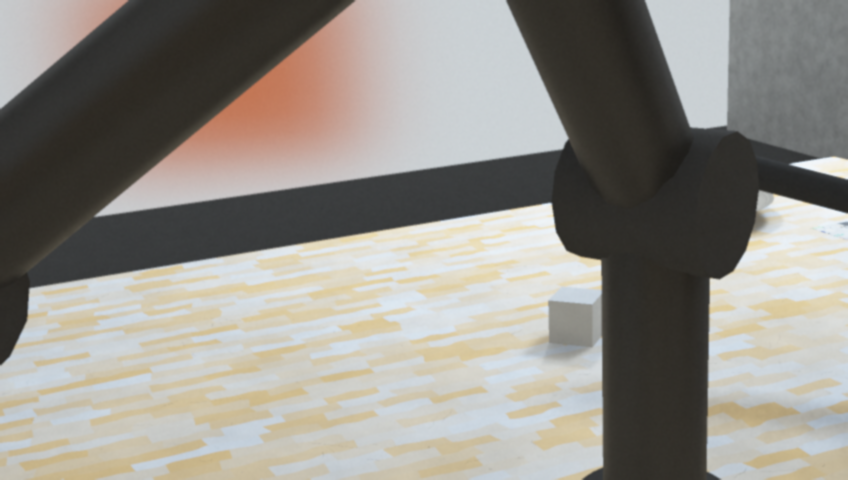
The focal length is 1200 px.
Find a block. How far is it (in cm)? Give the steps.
Position in the image: (575, 316)
Opposite edges: (575, 288), (575, 345)
Apparent span = 345 - 288 = 57 px
Physical span ~ 4.2 cm
Distance = focal length * physical span / apparent span = 1200 * 4.2 / 57 = 88.4 cm
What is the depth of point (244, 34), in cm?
38.9
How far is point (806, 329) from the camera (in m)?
0.86
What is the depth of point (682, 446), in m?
0.54
